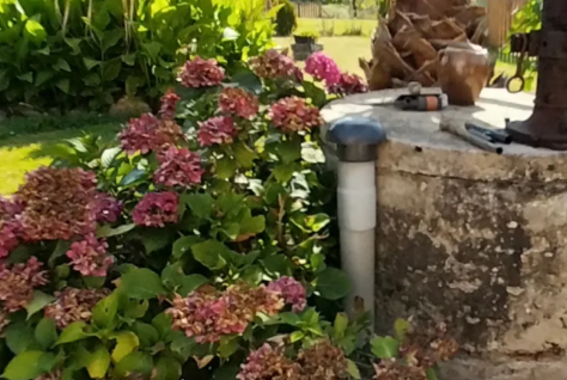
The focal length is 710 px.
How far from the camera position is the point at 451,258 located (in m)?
2.24

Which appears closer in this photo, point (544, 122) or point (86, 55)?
point (544, 122)

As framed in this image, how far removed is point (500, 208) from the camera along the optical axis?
7.03 ft

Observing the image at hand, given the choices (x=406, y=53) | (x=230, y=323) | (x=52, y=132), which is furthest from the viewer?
(x=52, y=132)

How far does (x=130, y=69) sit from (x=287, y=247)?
4768 millimetres

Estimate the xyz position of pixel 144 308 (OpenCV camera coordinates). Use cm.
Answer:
(-33, 30, 187)

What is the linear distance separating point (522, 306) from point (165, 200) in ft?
3.77

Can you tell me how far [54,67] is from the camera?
260 inches

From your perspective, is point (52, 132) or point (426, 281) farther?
point (52, 132)

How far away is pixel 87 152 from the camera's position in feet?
8.05

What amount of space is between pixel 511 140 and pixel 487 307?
0.56m

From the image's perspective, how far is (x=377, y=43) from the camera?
3.88 m

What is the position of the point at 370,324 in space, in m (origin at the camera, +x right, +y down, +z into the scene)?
(0.26, 0.40, 2.09)

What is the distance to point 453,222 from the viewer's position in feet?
7.27

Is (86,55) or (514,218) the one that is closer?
(514,218)

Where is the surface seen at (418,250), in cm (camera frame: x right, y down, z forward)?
(45, 20, 230)

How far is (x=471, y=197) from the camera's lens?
2173 millimetres

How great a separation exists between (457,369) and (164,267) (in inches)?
39.6

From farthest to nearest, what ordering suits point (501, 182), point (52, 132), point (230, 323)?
point (52, 132), point (501, 182), point (230, 323)

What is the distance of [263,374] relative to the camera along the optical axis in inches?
66.5

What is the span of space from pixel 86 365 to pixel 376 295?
103cm

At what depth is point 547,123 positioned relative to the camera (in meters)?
2.18

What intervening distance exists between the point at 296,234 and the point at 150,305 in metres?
0.53
